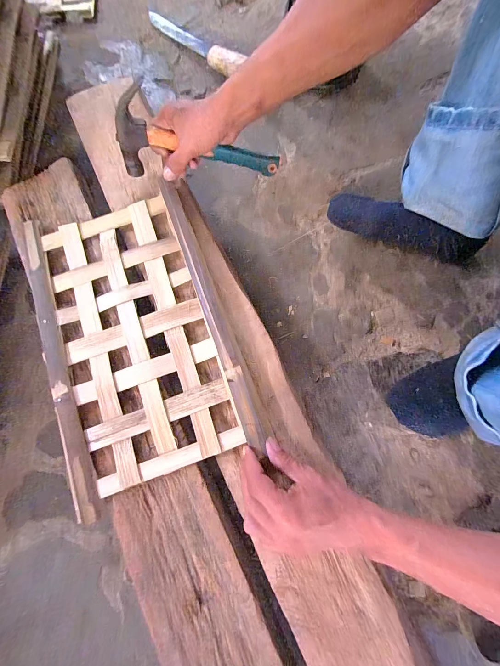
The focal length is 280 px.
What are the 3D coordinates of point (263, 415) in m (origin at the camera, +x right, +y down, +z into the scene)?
(0.015, 0.094, 0.321)

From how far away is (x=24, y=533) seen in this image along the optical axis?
348 millimetres

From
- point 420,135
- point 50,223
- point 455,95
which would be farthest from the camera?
point 50,223

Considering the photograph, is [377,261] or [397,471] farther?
[377,261]

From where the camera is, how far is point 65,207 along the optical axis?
409 mm

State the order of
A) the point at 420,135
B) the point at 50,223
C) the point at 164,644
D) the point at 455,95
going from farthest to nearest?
the point at 50,223 → the point at 420,135 → the point at 455,95 → the point at 164,644

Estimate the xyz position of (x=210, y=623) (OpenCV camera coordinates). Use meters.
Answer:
(-0.040, 0.295, 0.289)

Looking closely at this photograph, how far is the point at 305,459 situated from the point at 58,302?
0.361 meters

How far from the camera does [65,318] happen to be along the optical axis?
36.7 centimetres

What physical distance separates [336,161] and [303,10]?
0.254 meters

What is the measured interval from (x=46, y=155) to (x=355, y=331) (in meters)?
0.568

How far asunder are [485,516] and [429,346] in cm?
22.2

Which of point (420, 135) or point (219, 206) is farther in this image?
point (219, 206)

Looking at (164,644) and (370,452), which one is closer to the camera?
(164,644)

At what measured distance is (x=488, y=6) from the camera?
25.8 cm

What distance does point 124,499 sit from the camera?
0.322 meters

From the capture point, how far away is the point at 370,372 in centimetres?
40.1

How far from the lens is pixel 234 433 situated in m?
0.329

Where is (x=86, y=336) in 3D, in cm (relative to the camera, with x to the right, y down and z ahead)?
(-20.7, 0.4, 36.2)

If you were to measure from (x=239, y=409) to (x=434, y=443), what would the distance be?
0.277 meters

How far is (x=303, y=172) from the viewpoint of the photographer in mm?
488

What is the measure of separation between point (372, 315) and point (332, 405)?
0.504ft

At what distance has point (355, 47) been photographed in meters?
0.267
